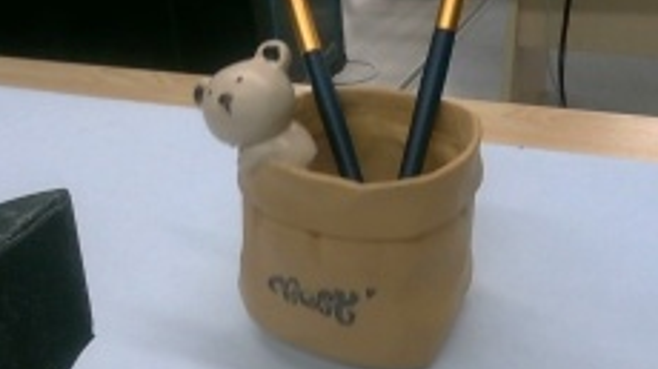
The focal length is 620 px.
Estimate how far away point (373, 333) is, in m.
0.20
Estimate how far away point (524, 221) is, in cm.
28.2
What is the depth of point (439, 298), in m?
0.20
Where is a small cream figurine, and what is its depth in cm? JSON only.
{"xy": [244, 98], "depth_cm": 17.5}
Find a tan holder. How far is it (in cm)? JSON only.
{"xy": [359, 261], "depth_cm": 18.6}
